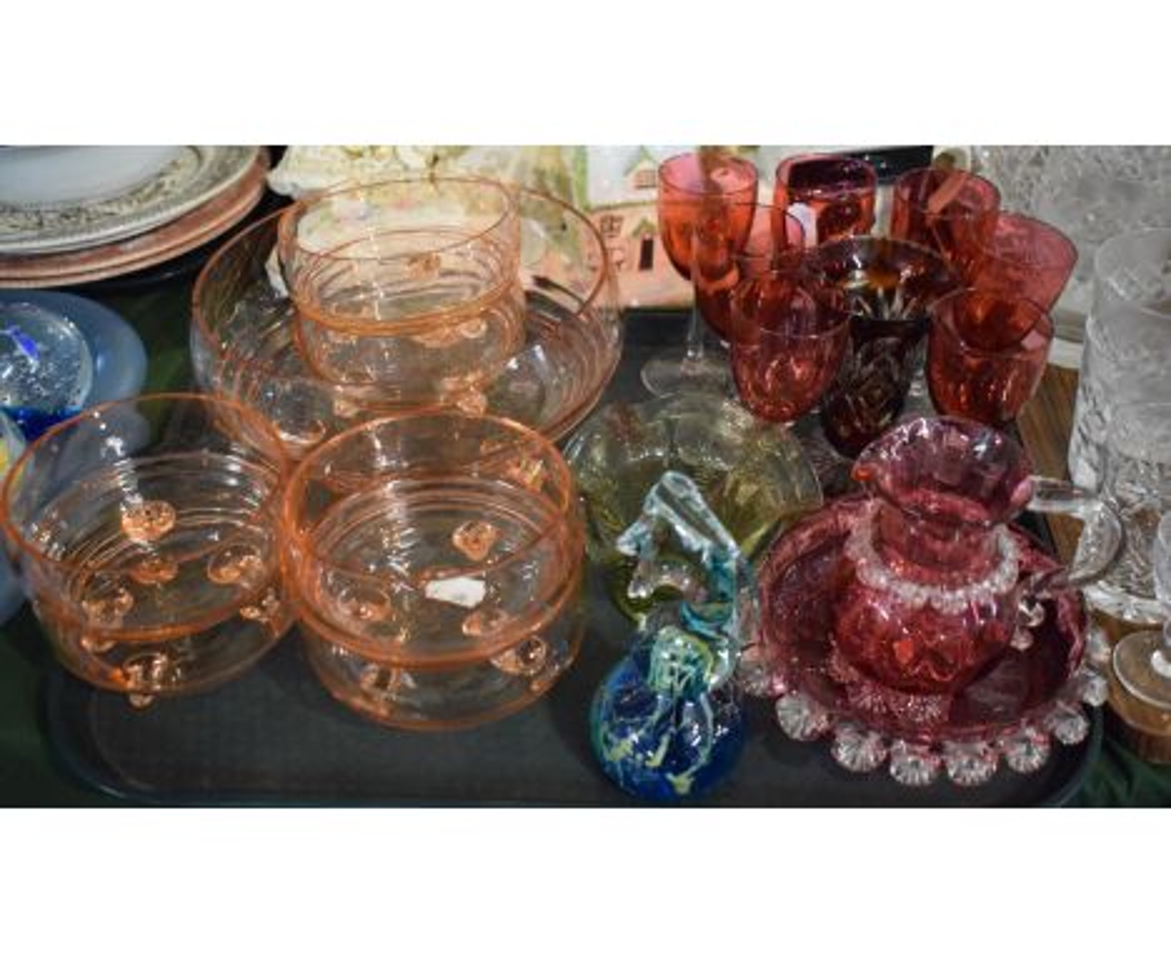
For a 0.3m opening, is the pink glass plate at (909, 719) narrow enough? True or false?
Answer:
true
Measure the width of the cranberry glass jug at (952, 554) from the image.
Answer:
around 0.115m
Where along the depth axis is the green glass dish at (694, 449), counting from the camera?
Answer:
around 0.954m
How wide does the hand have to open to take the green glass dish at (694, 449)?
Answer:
around 0.108m
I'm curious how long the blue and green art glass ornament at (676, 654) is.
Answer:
around 0.131m
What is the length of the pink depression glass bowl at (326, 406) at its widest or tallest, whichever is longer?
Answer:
around 0.211m
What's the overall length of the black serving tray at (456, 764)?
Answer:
around 0.449m
